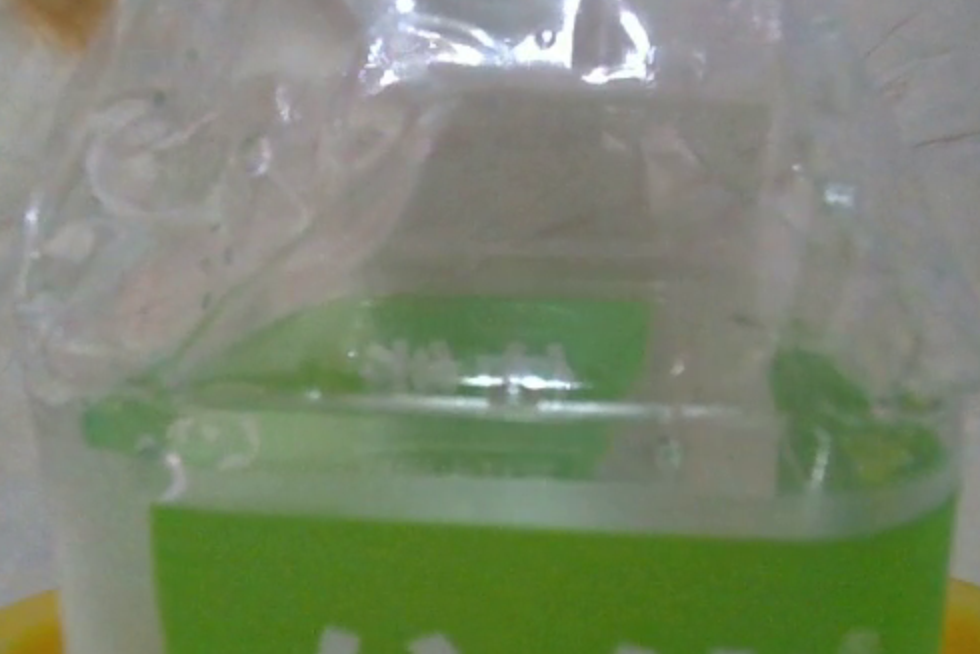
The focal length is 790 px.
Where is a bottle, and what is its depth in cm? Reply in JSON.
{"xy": [495, 141], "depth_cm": 10.4}
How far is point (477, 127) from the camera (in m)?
0.104
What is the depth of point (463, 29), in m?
0.103
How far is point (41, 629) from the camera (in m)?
0.067
